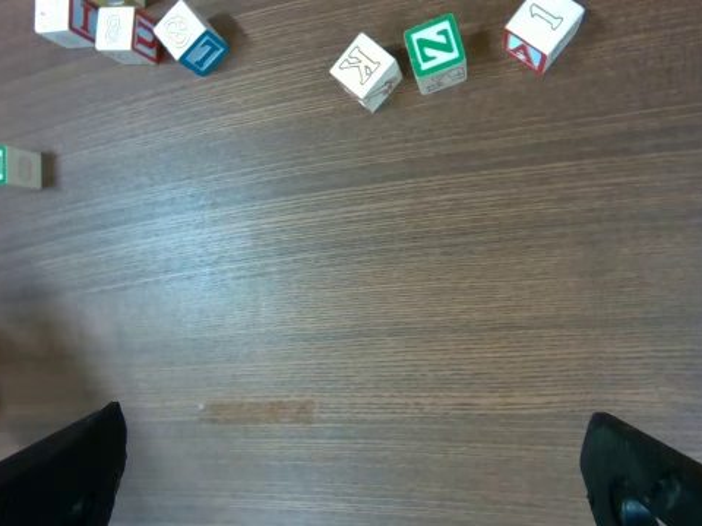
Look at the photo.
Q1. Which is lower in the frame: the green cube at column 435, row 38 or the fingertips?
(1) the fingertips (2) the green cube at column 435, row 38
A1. 1

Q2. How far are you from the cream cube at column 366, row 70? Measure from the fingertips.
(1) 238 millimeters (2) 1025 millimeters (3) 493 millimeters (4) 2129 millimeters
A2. 1

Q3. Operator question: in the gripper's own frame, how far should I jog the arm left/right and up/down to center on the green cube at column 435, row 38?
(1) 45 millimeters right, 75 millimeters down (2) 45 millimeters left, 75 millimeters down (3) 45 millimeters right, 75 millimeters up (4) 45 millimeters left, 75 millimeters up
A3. 3

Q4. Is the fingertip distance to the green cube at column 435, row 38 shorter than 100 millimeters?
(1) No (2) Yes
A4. 1

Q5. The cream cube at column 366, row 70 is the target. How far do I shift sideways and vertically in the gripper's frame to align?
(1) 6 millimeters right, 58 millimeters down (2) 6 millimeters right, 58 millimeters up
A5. 2

